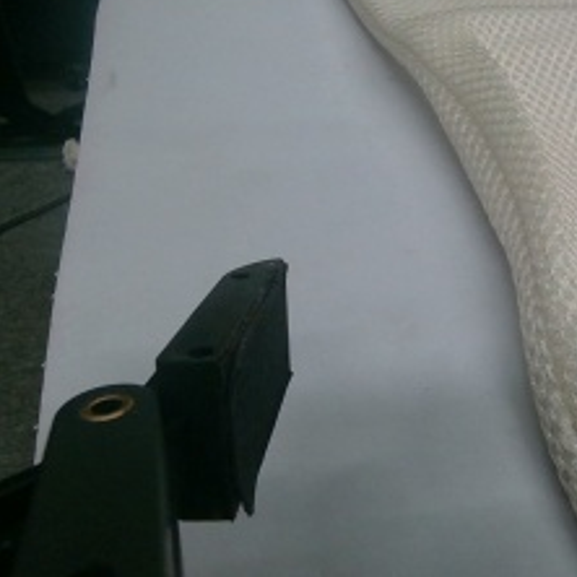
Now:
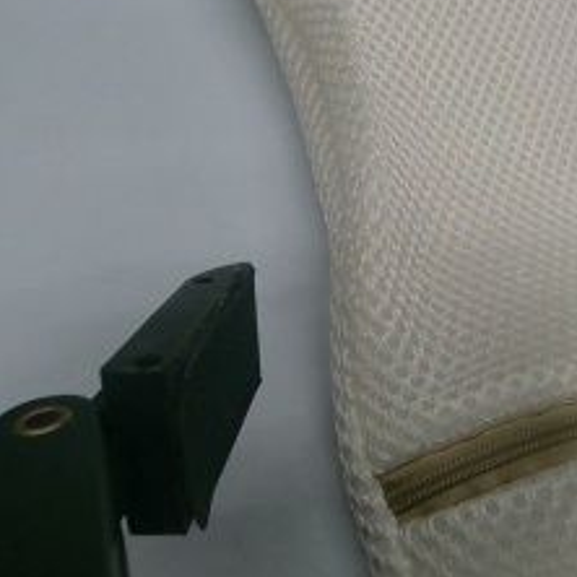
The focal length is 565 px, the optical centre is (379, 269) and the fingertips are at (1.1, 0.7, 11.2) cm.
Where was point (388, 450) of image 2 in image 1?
out of view
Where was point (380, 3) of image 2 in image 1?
[526, 76]
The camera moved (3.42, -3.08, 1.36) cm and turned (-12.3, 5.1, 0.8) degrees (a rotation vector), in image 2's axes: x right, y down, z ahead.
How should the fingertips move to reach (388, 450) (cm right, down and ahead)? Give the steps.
In image 1: out of view, so can't triangulate
Depth by eye ≈ 11.9 cm
Right of the camera = (x - centre x) × depth / focal length = (388 - 379) × 11.9 / 565 = 0.2 cm
Down from the camera = (y - centre y) × depth / focal length = (450 - 269) × 11.9 / 565 = 3.8 cm
From the fingertips = (right, down, depth) - fingertips = (0.2, 3.8, 11.9) - (1.1, 0.7, 11.2) = (-0.9, 3.1, 0.7) cm
Between the fingers? no
